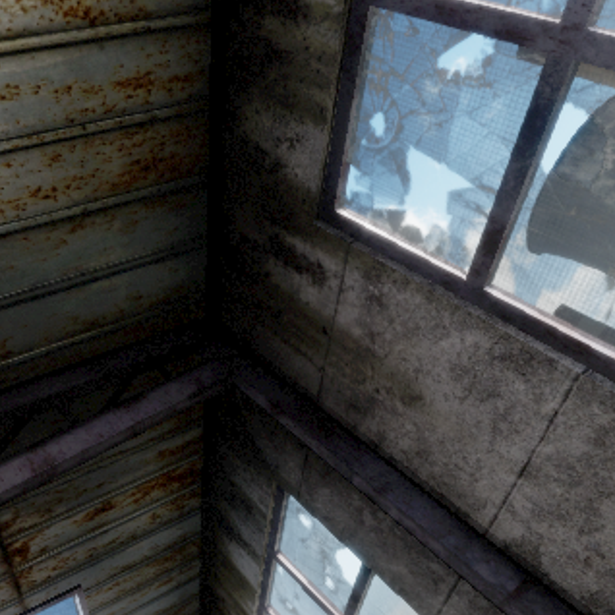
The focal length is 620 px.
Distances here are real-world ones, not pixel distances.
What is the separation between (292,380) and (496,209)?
1.95m

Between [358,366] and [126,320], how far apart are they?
1807mm

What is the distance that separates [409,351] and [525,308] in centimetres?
69

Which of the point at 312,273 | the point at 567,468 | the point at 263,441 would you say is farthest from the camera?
the point at 263,441

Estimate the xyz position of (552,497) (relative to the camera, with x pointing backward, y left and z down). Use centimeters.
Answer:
(-327, -122, 99)

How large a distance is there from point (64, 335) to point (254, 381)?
142 cm

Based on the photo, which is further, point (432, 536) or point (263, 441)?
point (263, 441)

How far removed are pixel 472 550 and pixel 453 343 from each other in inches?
49.0

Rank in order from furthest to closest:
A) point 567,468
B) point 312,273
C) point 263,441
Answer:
point 263,441, point 312,273, point 567,468

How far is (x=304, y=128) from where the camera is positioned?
3.68 metres

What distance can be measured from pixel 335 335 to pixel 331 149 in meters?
1.09

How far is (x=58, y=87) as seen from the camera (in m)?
3.50

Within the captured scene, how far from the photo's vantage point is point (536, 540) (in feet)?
11.2

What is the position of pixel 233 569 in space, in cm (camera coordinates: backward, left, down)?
(-655, 83, 296)

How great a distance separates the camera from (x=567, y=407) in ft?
10.0

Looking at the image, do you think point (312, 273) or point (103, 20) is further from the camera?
point (312, 273)

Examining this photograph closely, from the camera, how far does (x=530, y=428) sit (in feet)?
10.6

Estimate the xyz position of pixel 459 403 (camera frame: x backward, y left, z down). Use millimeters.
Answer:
(-3505, -800, 548)

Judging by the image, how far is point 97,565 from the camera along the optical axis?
5.91 meters

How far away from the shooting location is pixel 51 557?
17.6 ft

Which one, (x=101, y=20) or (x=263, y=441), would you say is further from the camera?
(x=263, y=441)

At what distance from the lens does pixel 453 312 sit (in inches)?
132

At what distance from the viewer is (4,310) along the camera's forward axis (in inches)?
152
